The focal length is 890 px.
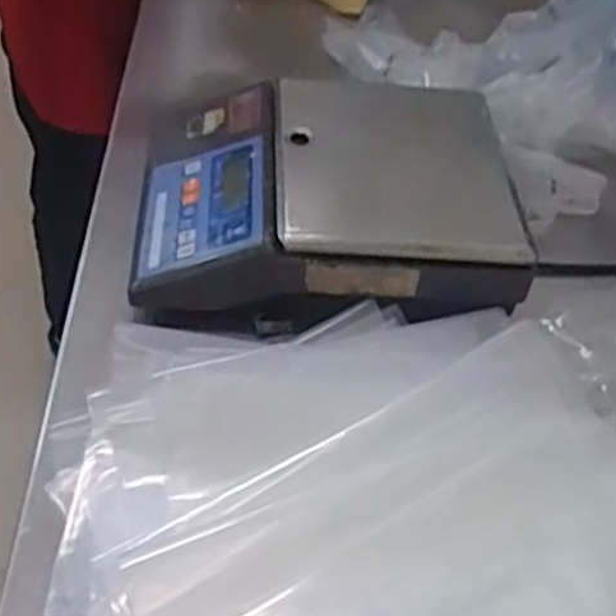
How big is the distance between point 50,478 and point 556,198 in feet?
1.726

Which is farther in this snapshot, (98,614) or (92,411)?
(92,411)

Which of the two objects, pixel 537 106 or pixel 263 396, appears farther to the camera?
pixel 537 106

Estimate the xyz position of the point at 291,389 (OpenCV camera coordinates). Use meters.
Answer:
(-0.012, 0.057, 0.628)

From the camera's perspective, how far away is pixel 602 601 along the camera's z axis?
1.856ft

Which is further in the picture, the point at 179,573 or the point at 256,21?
the point at 256,21

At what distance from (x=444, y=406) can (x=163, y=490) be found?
0.668 feet

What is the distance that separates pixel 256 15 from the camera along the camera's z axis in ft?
3.791

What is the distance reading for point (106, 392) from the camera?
2.090 ft

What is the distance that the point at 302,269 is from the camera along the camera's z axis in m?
0.689

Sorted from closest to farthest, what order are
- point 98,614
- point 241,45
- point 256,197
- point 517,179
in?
point 98,614 → point 256,197 → point 517,179 → point 241,45

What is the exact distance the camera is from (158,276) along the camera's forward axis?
27.18 inches

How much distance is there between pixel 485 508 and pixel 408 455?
0.201 feet

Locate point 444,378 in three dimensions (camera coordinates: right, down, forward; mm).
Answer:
(98, 51, 643)

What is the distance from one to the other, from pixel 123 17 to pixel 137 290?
0.864m

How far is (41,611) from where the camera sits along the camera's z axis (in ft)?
1.769

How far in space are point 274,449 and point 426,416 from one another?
0.110m

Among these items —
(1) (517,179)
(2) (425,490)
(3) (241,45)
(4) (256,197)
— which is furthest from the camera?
(3) (241,45)

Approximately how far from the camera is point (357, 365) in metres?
0.646

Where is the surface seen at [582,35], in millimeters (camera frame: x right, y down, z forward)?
(273, -272, 895)

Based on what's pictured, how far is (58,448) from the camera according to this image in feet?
2.064

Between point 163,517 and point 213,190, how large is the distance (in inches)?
11.81

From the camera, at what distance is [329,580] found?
0.549 metres
